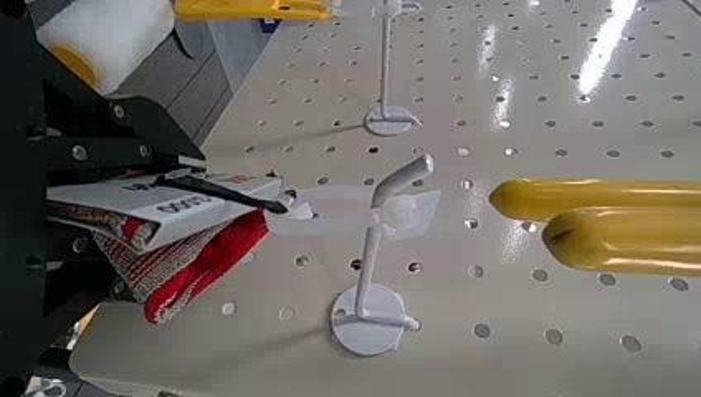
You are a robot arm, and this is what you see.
**ok so the hook at x=404, y=176 and pixel x=478, y=373, which one is further away from the camera in this shot**
pixel x=478, y=373

**What's the 3D distance pixel x=425, y=101 to the hook at x=404, y=176? Measure in m. Just the number.**
0.200

**need distance pixel x=637, y=313 to pixel x=553, y=60
Measure in m. Just the number.**
0.215

